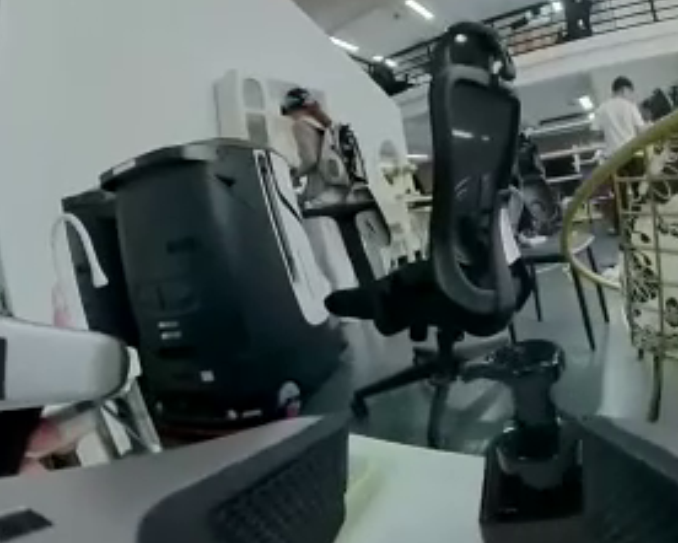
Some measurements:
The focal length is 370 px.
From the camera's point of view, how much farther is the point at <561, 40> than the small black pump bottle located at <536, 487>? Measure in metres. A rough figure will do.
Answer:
4.0 m.
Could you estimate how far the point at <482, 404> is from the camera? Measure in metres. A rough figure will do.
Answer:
1.1 m.
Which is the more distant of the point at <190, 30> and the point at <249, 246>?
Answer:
The point at <190, 30>.
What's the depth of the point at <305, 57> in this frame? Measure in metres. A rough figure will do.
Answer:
3.4 m.
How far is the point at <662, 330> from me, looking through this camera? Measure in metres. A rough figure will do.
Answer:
0.3 m.
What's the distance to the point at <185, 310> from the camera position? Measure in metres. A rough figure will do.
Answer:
1.3 m.
